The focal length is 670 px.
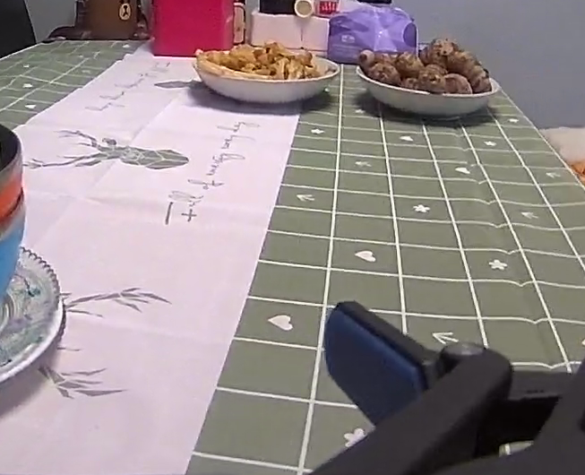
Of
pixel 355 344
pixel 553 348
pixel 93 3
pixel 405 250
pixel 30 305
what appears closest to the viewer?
pixel 355 344

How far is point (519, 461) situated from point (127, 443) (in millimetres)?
259

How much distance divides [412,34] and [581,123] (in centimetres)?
51.7

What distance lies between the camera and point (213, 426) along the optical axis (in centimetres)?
31.6

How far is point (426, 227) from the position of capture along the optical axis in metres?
0.54

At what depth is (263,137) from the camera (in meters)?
0.72

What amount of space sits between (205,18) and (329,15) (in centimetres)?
25.7

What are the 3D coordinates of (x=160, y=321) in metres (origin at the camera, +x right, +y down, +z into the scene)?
(-0.077, 0.050, 0.392)

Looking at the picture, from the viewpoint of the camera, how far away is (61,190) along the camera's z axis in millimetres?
548

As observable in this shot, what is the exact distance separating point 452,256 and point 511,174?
20.4cm

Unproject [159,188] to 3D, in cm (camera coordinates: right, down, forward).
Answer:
(-11.5, -4.2, 57.1)

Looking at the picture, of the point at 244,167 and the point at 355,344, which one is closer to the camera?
the point at 355,344

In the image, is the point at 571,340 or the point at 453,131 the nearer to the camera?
the point at 571,340

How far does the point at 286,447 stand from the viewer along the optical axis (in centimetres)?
30.7

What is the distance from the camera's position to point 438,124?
0.81m

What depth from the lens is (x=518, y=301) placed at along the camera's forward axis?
0.44 m

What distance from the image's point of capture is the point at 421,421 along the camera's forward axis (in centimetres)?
8.0

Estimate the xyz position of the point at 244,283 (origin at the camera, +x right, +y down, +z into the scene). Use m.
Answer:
(-0.031, 0.030, 0.440)

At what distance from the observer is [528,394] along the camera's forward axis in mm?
92

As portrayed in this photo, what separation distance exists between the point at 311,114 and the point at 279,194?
25.8cm

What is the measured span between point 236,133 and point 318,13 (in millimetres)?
563

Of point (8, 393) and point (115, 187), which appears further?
point (115, 187)

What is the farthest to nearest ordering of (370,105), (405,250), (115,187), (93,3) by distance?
(93,3) > (370,105) > (115,187) > (405,250)
